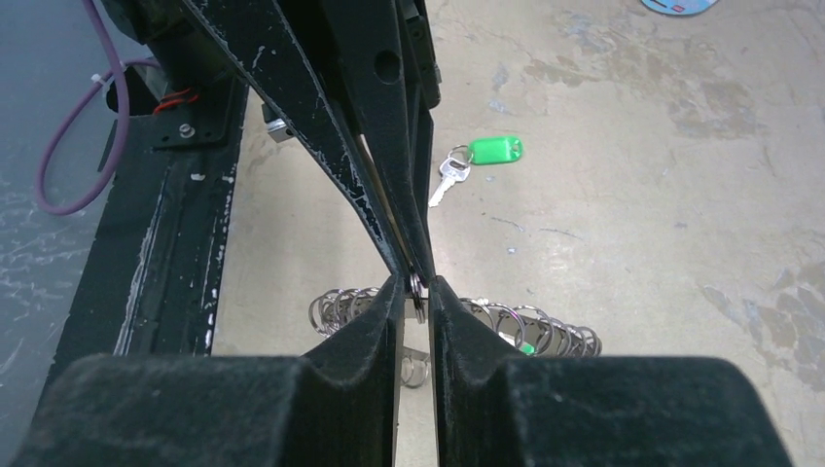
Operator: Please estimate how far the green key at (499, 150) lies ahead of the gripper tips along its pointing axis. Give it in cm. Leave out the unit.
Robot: 21
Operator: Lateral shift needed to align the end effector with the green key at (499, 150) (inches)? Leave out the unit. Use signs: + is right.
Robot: 3
